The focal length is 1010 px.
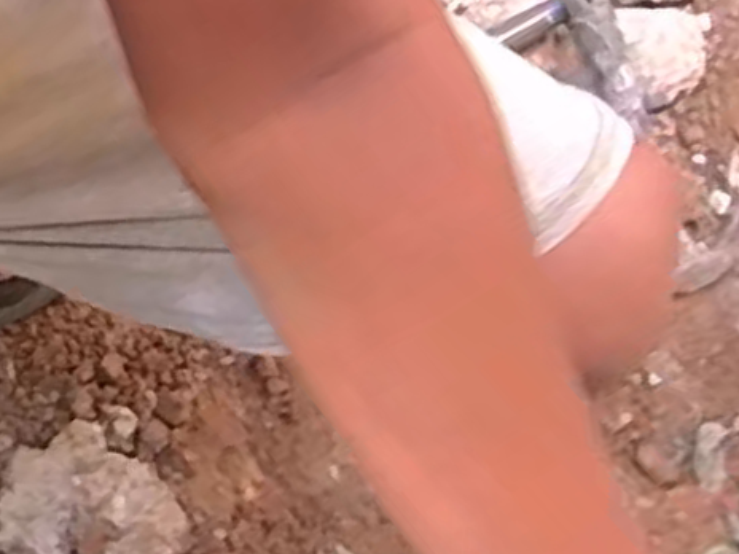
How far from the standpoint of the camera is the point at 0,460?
62.7cm

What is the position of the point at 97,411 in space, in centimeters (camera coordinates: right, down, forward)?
(-18.3, 9.1, 66.6)

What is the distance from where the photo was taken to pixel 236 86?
26.5 centimetres

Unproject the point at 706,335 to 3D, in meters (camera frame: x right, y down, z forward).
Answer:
(0.236, 0.039, 0.859)

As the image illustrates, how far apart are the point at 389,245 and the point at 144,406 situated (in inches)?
16.69

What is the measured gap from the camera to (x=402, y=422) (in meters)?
0.32

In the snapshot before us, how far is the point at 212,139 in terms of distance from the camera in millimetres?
283

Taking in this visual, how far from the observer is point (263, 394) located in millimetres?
722

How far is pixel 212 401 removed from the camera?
70.5cm

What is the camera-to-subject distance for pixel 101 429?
648 millimetres

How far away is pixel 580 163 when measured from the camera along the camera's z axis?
391mm

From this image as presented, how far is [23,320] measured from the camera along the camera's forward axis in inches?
26.10

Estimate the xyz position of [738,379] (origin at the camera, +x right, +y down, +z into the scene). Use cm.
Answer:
(25.4, 7.1, 84.9)
